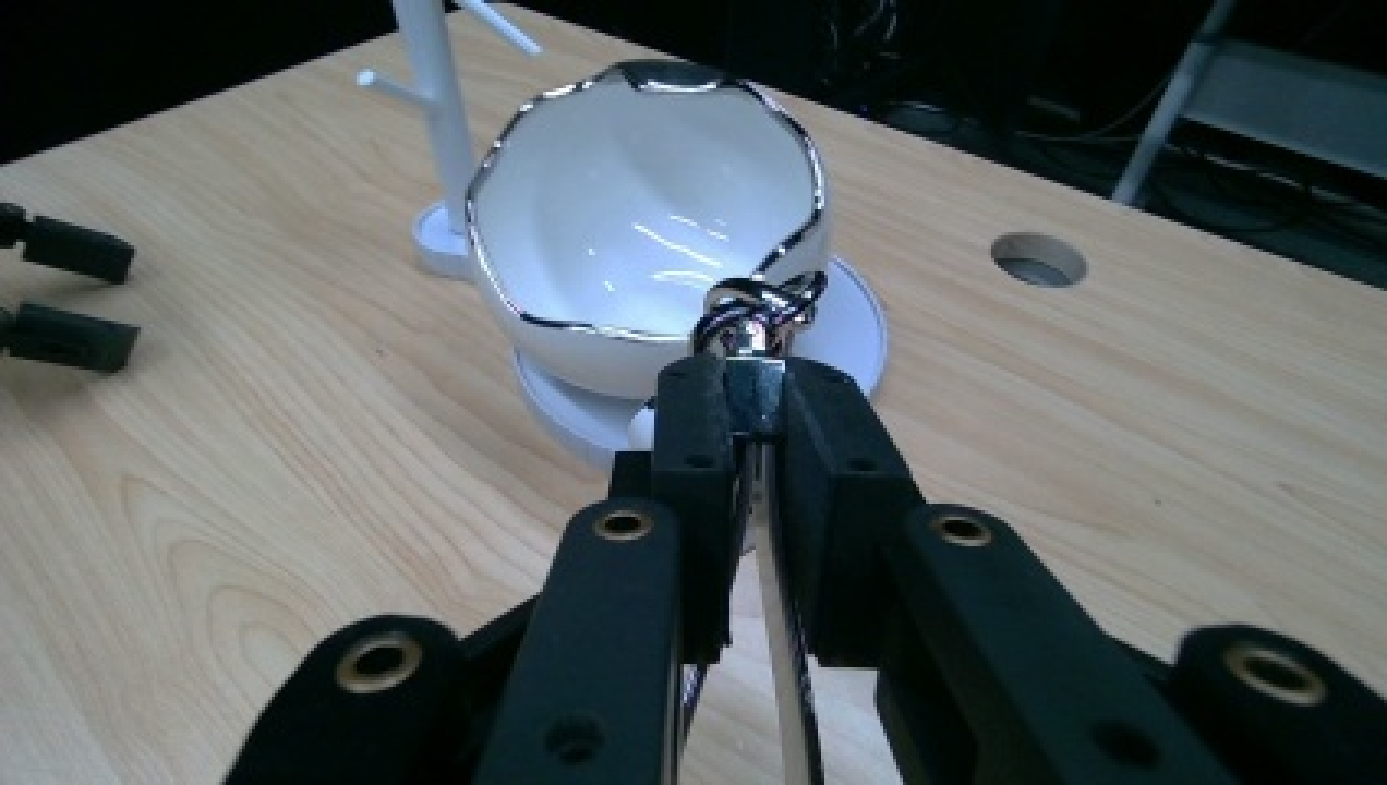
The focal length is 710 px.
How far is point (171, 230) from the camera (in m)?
0.40
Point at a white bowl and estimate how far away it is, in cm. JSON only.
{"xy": [649, 194], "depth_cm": 32.7}
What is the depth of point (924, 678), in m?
0.07
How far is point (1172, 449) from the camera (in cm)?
28.9
